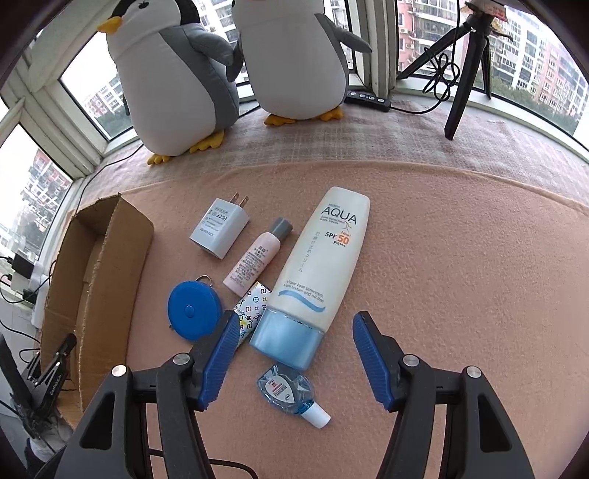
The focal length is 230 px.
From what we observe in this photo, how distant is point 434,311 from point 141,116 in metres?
0.41

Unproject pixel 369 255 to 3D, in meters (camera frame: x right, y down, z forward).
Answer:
(0.058, -0.001, 0.173)

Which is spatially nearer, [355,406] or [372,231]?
[355,406]

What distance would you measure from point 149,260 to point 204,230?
0.09 meters

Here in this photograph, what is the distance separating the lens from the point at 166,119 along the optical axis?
231mm

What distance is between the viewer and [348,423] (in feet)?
0.41

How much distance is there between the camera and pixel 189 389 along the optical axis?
6.1cm

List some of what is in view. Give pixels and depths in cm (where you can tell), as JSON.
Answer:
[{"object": "patterned packet", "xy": [252, 307], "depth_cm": 16.4}, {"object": "white AQUA sunscreen tube", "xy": [316, 265], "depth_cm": 14.9}, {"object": "black tripod", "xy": [468, 66]}, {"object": "pink tube", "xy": [257, 255], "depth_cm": 17.2}, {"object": "blue tape measure", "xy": [193, 309], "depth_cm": 16.5}, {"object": "small eye-drop bottle", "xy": [290, 396], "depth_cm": 12.8}]

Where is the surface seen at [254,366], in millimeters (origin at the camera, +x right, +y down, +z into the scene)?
(-31, 83, 156)

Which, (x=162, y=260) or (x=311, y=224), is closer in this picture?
(x=311, y=224)

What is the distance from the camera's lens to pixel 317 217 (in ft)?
0.56

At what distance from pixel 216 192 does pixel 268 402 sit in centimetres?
21.3

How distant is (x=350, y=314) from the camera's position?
0.16m

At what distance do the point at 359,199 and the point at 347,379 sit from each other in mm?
138

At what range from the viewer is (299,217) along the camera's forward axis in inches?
7.89

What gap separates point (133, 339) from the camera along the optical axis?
0.602 ft

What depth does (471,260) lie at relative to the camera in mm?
152

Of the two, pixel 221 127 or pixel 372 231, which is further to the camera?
pixel 221 127
